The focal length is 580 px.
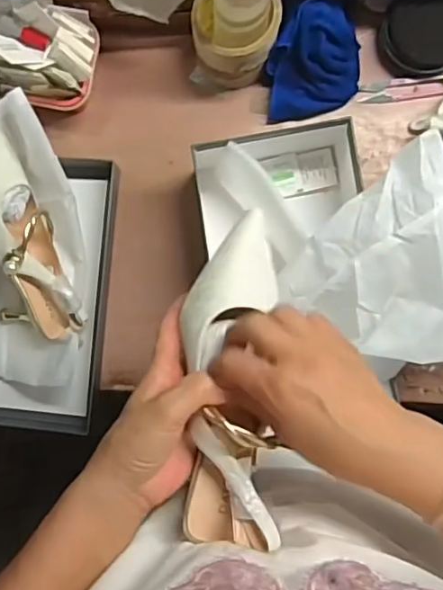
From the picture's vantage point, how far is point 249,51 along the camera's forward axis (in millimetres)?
602

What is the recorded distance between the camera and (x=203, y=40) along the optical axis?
23.85 inches

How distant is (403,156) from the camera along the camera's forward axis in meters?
0.54

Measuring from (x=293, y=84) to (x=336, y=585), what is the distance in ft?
1.64

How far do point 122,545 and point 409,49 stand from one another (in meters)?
0.55

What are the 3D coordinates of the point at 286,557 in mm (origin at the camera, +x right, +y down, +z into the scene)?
(37, 159, 360)

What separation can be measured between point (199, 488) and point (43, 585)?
0.12 m

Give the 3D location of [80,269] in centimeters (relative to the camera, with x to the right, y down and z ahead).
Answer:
(-16.3, -2.9, 64.6)

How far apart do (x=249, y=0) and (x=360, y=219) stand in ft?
0.76

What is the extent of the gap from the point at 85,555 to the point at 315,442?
16.5cm

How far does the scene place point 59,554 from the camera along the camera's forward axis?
36.1cm

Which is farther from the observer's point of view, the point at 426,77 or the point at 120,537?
the point at 426,77

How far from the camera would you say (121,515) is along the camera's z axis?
376 mm

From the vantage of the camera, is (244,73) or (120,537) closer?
(120,537)

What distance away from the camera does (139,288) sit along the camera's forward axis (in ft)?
2.18

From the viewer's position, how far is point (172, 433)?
371mm

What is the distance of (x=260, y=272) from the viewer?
440 millimetres

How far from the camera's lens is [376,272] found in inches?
20.92

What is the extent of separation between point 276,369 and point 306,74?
386 millimetres

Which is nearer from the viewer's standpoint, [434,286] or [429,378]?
[434,286]

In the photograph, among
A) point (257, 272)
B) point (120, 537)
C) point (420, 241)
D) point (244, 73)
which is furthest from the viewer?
point (244, 73)

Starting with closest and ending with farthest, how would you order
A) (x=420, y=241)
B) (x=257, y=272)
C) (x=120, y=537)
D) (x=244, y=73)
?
1. (x=120, y=537)
2. (x=257, y=272)
3. (x=420, y=241)
4. (x=244, y=73)

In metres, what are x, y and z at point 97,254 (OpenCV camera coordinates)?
(-0.144, -0.046, 0.649)
